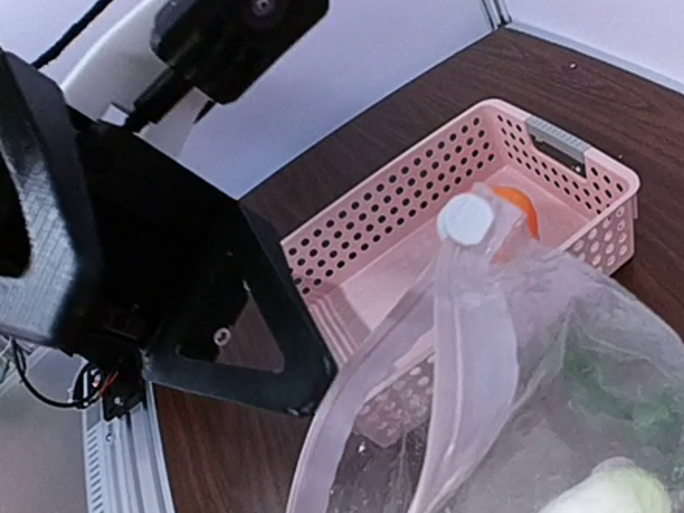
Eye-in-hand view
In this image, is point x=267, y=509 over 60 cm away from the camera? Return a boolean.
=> false
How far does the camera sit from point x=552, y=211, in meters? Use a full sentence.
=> Point x=552, y=211 is at a depth of 0.470 m.
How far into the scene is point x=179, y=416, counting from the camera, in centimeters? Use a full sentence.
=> The camera is separated from point x=179, y=416 by 54.0 cm.
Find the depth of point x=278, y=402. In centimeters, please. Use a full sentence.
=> Measured from the camera, point x=278, y=402 is 12.7 cm away.
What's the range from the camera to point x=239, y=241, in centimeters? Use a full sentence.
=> Looking through the camera, point x=239, y=241 is about 16.3 cm away.
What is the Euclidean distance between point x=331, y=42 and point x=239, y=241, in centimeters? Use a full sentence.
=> distance from point x=331, y=42 to point x=239, y=241 is roughly 67.7 cm
